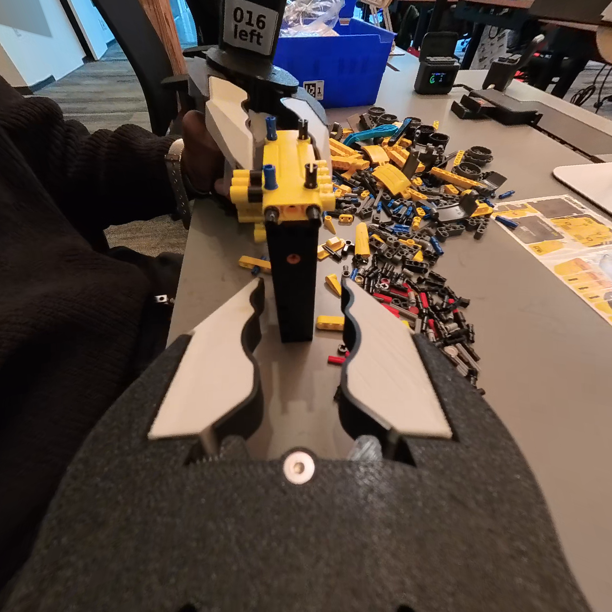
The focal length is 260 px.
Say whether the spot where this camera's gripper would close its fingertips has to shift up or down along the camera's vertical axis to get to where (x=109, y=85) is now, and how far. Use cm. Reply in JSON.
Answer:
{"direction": "up", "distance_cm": 265.7}

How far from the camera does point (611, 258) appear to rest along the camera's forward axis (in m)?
0.258

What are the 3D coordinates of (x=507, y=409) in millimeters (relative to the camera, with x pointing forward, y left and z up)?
(169, -133, -68)

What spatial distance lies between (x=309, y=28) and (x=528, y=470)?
24.58 inches

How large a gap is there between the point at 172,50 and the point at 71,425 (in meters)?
2.049

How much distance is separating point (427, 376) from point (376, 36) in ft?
1.994

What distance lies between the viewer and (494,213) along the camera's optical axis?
0.305 meters

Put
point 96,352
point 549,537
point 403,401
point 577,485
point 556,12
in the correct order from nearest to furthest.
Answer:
point 549,537 → point 403,401 → point 577,485 → point 96,352 → point 556,12

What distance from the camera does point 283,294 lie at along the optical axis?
14.6 cm

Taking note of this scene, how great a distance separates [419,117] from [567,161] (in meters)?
0.250

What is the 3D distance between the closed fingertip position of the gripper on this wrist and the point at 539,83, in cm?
289.3

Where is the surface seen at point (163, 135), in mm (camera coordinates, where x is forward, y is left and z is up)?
(1058, 586, 703)

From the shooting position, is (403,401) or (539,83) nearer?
(403,401)

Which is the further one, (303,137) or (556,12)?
(556,12)

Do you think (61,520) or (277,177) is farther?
(277,177)

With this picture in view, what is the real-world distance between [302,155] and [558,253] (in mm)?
296

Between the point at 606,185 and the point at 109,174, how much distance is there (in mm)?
630

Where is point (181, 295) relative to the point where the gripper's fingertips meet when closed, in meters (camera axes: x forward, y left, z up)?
(0.070, 0.108, -0.005)

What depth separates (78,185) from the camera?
0.301 metres

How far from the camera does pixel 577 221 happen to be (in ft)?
0.970

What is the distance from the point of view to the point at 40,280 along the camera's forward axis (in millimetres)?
188

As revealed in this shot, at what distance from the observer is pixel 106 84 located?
3136 mm

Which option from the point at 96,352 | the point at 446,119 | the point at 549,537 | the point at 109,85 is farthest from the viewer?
the point at 109,85

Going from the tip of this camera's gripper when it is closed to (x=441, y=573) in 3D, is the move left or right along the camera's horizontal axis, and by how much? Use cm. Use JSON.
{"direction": "right", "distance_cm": 2.1}

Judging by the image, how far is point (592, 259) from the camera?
0.844 feet

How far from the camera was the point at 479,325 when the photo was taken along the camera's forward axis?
0.682 ft

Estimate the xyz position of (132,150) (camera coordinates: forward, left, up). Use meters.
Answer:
(0.296, 0.200, 0.180)
